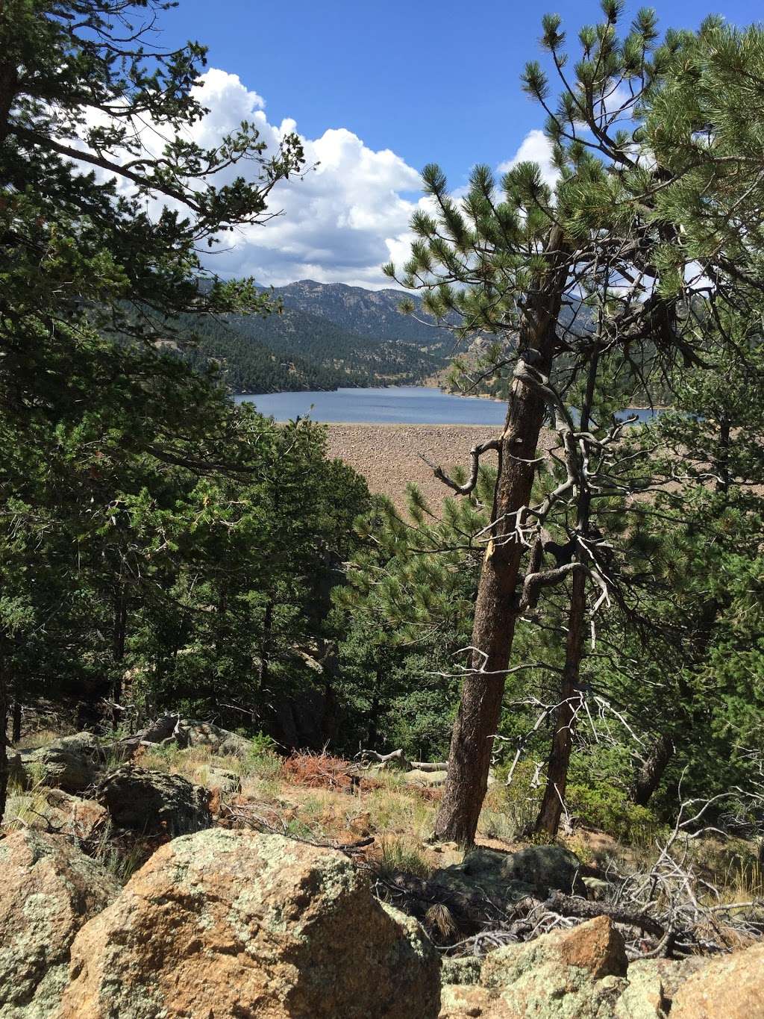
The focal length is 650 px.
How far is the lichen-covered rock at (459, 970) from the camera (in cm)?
265.0
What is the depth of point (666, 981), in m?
2.518
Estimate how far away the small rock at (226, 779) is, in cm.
611.7
